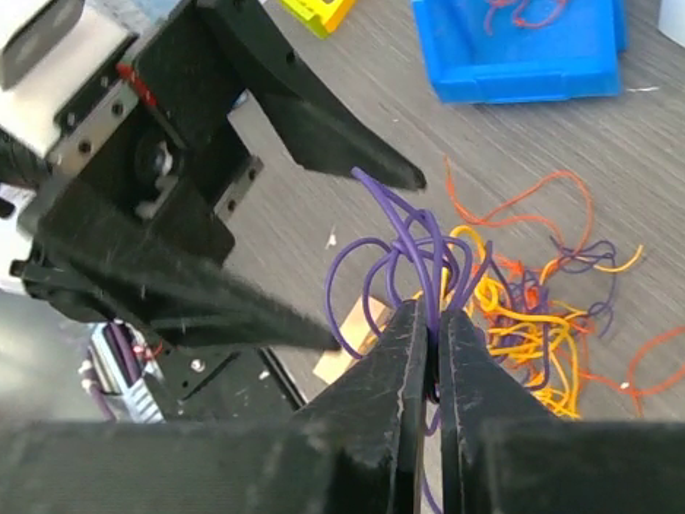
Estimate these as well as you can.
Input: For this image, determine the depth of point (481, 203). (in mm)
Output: 513 millimetres or so.
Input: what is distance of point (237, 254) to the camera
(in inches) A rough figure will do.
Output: Roughly 24 inches.
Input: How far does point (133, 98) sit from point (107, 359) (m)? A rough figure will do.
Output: Estimated: 0.44 metres.
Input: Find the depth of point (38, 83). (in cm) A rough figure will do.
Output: I'd estimate 24 centimetres.
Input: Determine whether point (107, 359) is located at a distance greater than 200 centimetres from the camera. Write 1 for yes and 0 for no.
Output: 0
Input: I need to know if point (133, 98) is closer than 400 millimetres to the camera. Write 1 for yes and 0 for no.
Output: 1
